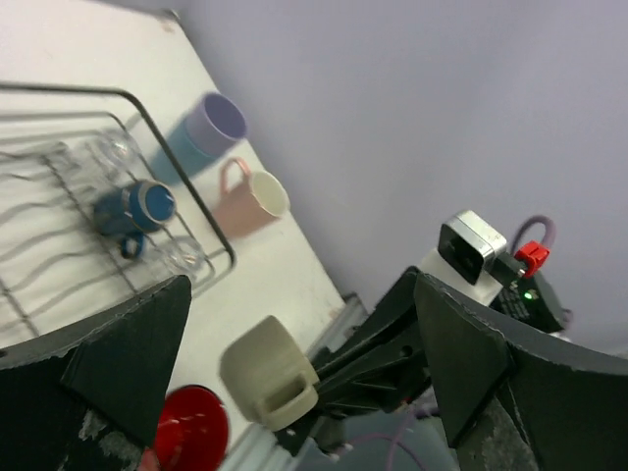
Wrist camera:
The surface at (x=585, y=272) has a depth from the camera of 26.6 in.
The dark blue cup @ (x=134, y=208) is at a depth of 16.3 in.
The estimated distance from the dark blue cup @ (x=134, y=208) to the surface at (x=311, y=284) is 16.8 in.
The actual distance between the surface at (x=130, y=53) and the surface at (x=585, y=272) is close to 34.8 in.
